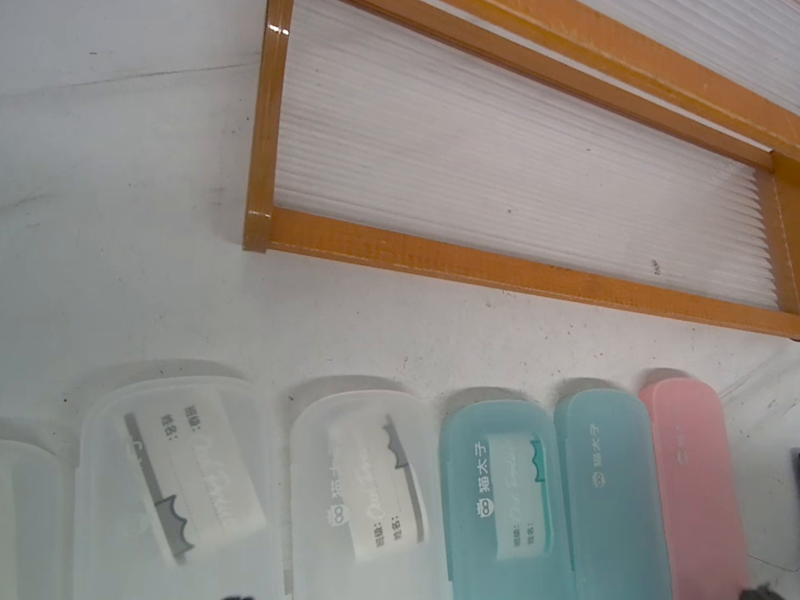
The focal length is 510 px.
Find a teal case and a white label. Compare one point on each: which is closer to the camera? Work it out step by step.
Teal case: pixel (506, 527), depth ≈ 29.5 cm
White label: pixel (206, 511), depth ≈ 23.2 cm
Comparison: 23.2 < 29.5
Closer to the camera: white label
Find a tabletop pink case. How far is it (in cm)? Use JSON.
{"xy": [707, 549], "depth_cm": 37.3}
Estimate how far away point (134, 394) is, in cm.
22.9
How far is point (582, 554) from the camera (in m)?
0.31
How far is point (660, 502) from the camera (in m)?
0.36
